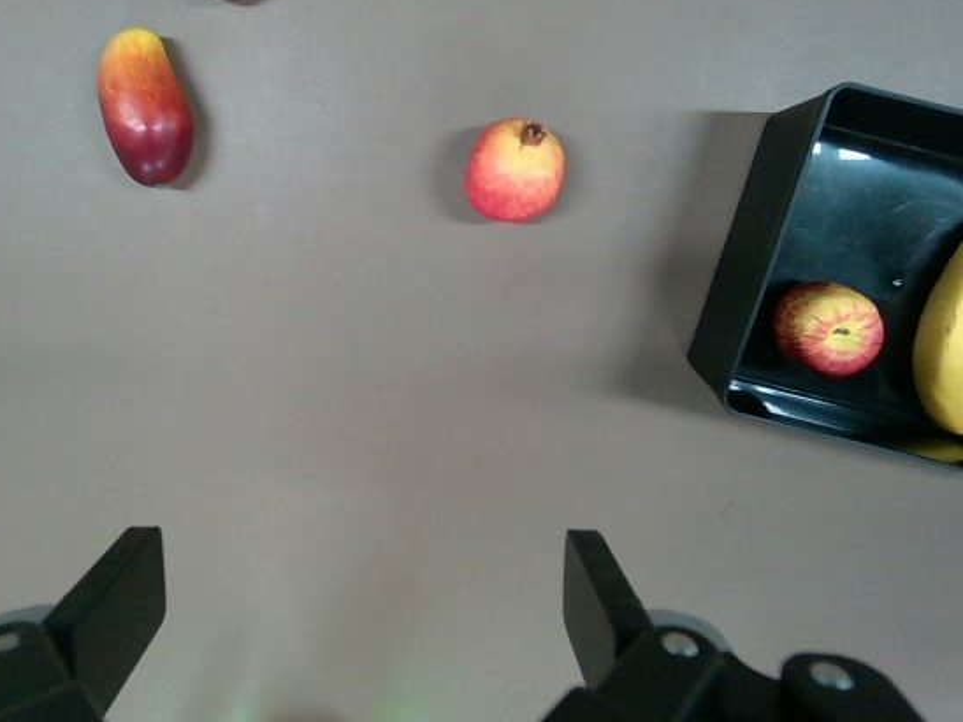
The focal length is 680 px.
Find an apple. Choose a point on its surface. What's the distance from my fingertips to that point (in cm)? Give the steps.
Where the fingertips would meet: at (363, 565), depth ≈ 16.4 cm
Apple: at (826, 329), depth ≈ 51.5 cm
Forward = object depth - fingertip depth = 51.5 - 16.4 = 35.1 cm
Right of the fingertips ≈ 33.1 cm
Down from the fingertips ≈ -4.6 cm
Straight-line distance = √(forward² + right² + down²) = √(35.1² + 33.1² + (-4.6)²) = 48.5 cm
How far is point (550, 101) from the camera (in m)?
0.558
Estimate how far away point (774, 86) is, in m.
0.549
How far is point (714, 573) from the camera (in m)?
0.629
